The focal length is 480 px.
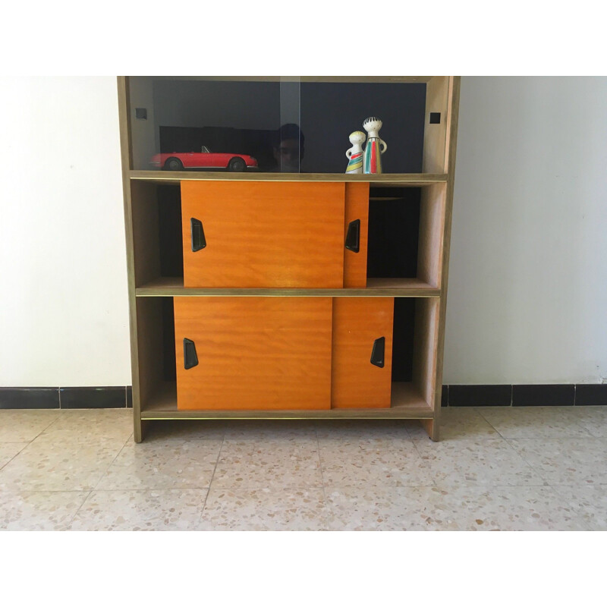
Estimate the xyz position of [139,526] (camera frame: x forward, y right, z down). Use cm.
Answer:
(140, -48, 64)

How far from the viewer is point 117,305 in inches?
88.0

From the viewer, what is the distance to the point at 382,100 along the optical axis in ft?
6.75

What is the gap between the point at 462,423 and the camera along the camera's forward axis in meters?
2.16

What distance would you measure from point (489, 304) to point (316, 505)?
133cm

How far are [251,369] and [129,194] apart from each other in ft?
2.66

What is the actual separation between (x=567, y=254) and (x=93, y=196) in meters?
2.21

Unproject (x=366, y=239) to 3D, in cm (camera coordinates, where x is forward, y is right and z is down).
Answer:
(190, 25, -25)

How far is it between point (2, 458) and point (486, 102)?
2483mm

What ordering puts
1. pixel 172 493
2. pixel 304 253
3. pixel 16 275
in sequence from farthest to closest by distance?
pixel 16 275 > pixel 304 253 > pixel 172 493

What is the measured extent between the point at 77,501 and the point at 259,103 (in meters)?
1.56

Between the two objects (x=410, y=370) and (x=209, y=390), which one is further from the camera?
(x=410, y=370)

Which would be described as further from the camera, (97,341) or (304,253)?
(97,341)

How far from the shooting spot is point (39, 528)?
4.56ft

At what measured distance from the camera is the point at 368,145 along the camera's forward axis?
6.39 ft

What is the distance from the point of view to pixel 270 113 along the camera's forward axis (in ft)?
6.31

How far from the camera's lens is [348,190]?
6.08 feet

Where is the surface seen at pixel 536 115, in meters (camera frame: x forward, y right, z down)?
(2.20, 1.06, -0.85)

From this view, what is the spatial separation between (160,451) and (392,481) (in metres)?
0.89

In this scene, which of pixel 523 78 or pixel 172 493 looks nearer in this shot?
pixel 172 493

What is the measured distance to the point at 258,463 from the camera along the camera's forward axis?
1.78 metres

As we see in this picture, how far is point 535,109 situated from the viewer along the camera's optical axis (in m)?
2.20

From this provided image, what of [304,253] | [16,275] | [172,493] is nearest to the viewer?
[172,493]
